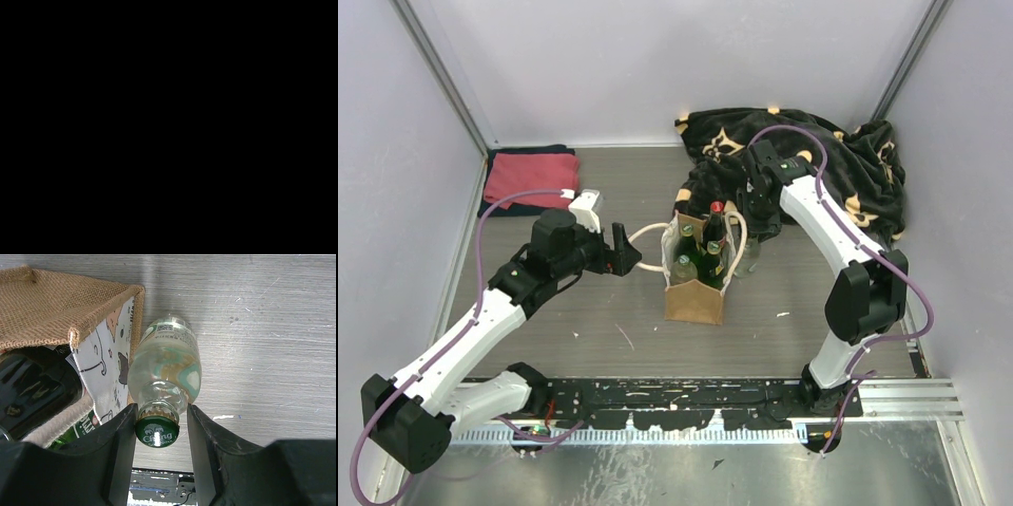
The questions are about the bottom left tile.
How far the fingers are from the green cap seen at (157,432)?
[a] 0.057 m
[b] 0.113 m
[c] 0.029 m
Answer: [c] 0.029 m
